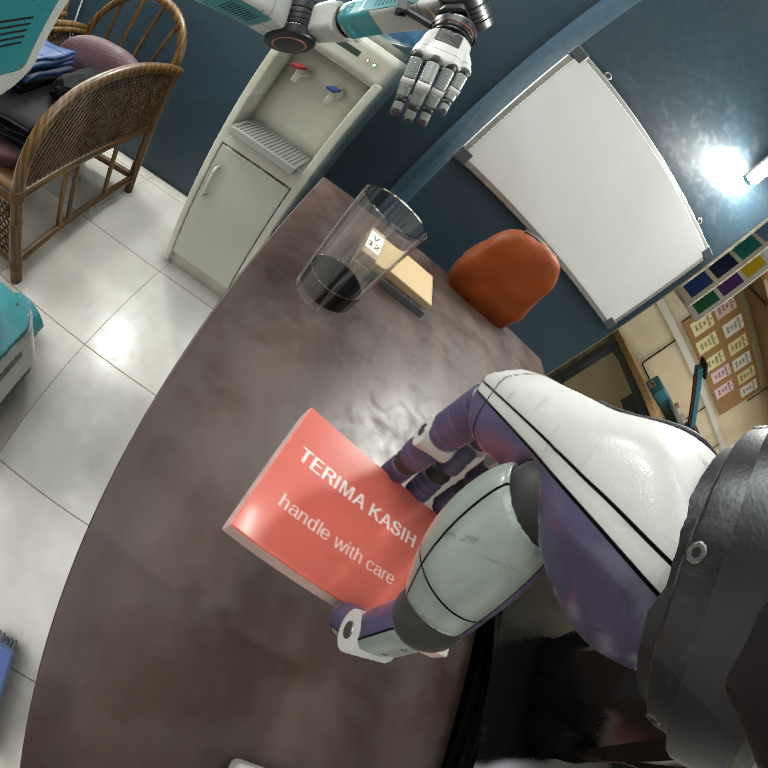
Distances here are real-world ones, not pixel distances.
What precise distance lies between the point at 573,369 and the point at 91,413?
5.982 feet

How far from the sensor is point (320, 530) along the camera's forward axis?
0.145m

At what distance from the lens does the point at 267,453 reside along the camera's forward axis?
0.241 m

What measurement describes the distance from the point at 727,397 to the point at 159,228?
298.2 centimetres

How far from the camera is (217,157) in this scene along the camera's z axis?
869 millimetres

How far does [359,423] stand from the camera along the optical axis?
0.311m

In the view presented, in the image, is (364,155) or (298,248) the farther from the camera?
(364,155)

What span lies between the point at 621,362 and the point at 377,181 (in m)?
1.218

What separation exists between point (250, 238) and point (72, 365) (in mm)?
635

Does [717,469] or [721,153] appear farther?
[721,153]

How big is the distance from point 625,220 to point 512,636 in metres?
0.780

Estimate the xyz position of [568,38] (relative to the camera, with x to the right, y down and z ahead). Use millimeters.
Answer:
(431, -806, 552)

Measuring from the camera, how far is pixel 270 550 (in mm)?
127

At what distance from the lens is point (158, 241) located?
1.153m

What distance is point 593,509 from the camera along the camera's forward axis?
5.5cm

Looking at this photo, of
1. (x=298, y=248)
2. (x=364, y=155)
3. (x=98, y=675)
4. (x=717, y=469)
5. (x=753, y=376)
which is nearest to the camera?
(x=717, y=469)

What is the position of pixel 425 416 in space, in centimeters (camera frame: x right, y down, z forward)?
(4.1, 3.2, 37.5)

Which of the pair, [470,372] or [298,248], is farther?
[470,372]

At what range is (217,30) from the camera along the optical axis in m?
0.856

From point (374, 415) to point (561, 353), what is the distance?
76.6cm

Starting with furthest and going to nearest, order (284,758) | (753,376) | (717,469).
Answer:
(753,376) → (284,758) → (717,469)

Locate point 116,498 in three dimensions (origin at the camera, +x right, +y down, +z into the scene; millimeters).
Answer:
(-141, 61, 161)

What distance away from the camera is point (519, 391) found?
10.2cm
